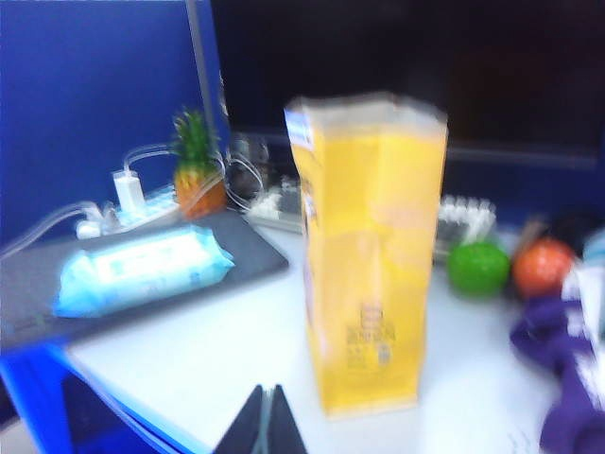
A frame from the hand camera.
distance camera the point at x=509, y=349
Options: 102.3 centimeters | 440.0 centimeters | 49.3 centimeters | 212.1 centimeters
49.3 centimeters
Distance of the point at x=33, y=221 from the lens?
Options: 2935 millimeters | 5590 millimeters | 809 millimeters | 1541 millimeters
809 millimeters
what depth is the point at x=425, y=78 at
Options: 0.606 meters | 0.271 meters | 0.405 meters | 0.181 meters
0.606 meters
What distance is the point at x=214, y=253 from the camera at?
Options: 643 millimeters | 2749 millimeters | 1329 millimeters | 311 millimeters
643 millimeters
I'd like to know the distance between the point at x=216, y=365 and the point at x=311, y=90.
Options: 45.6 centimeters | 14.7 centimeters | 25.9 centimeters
45.6 centimeters
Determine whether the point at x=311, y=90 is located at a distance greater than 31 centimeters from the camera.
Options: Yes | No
Yes
